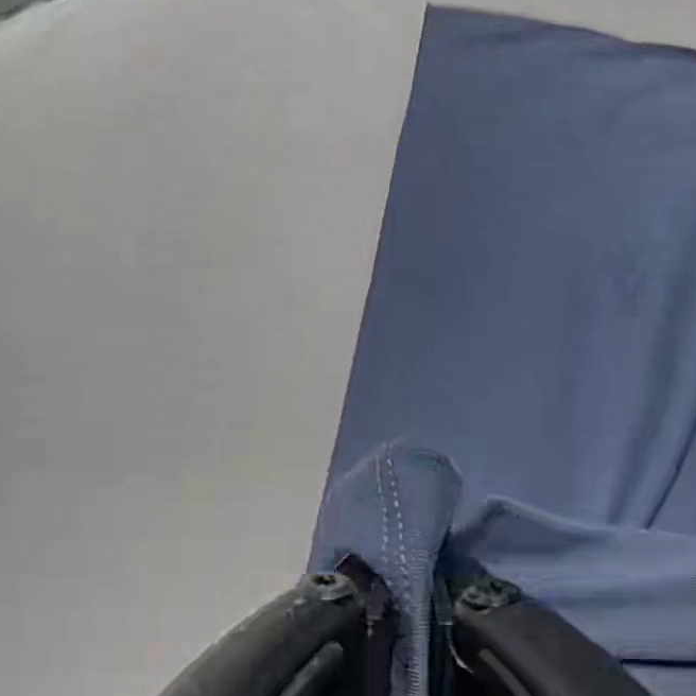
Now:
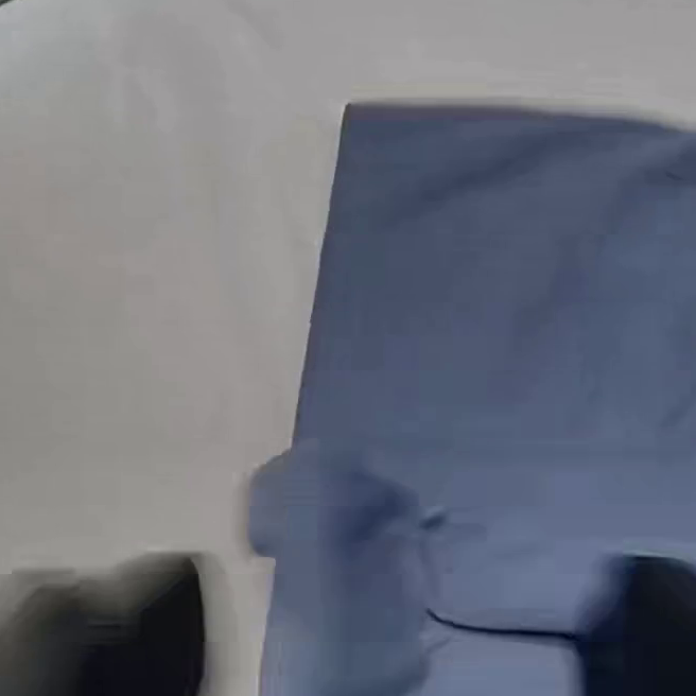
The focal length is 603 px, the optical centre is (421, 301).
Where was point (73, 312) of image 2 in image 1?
[259, 74]
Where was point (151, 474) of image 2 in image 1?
[325, 123]
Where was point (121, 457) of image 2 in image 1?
[304, 117]
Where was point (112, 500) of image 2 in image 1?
[300, 130]
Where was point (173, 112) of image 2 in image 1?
[304, 10]
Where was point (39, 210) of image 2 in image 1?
[217, 41]
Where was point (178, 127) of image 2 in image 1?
[310, 15]
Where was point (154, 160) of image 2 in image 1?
[298, 26]
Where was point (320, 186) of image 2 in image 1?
[412, 42]
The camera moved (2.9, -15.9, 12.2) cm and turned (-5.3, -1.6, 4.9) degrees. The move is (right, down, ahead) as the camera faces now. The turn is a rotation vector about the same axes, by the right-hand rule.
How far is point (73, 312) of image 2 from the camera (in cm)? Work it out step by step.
Same point in image 1: (259, 74)
Lens distortion: too large to triangulate
Depth by eye: about 19.7 cm
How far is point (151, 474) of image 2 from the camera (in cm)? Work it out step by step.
Same point in image 1: (325, 123)
Lens distortion: too large to triangulate
Depth by eye: about 15.6 cm
